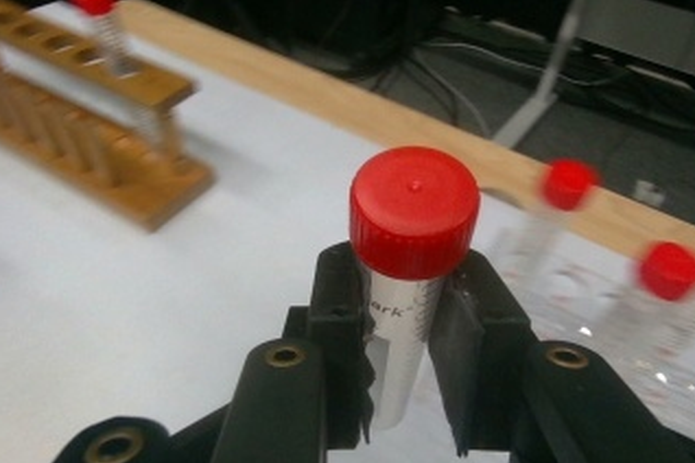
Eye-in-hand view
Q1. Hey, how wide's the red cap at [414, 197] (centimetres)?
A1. 1.8

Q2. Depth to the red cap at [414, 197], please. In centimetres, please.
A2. 6.8

